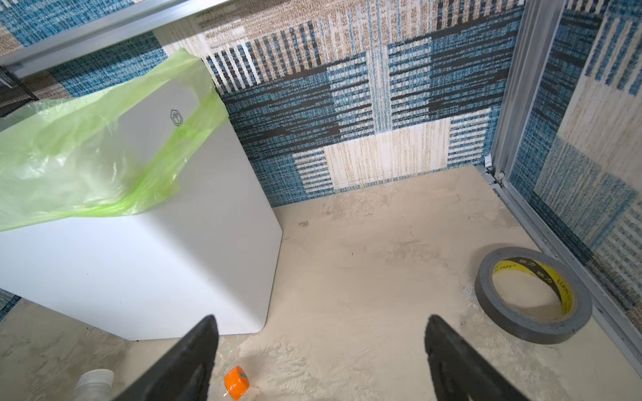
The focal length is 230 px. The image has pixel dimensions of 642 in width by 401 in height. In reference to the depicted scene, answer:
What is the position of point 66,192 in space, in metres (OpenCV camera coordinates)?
(-0.181, -0.006, 0.168)

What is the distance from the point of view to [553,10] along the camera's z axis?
0.319m

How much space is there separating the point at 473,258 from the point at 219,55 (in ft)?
1.666

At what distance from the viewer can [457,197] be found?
0.444 meters

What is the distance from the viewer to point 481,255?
1.182 feet

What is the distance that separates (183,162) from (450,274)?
0.374 meters

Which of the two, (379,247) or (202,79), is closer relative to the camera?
(202,79)

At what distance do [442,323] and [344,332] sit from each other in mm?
283

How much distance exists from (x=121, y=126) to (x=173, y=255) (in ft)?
0.370

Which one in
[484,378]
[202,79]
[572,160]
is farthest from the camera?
[572,160]

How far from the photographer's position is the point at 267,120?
1.522 feet

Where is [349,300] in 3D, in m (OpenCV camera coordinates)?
(0.045, 0.145, 0.366)

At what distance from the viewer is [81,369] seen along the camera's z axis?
0.407 meters

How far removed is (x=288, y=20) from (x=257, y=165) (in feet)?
0.869

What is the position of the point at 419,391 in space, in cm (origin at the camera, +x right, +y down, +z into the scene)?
(11.4, 20.7, 27.2)

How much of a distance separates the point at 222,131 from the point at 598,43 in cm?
47.3

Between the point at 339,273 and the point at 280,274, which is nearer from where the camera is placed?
the point at 339,273

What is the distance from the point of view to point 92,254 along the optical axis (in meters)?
0.228

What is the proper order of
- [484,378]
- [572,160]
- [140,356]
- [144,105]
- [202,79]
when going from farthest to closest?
[140,356], [572,160], [202,79], [144,105], [484,378]

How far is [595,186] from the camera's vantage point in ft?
1.031

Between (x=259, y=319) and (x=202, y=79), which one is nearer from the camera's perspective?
(x=202, y=79)

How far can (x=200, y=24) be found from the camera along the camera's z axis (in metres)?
0.364

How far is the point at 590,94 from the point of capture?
29.8 cm
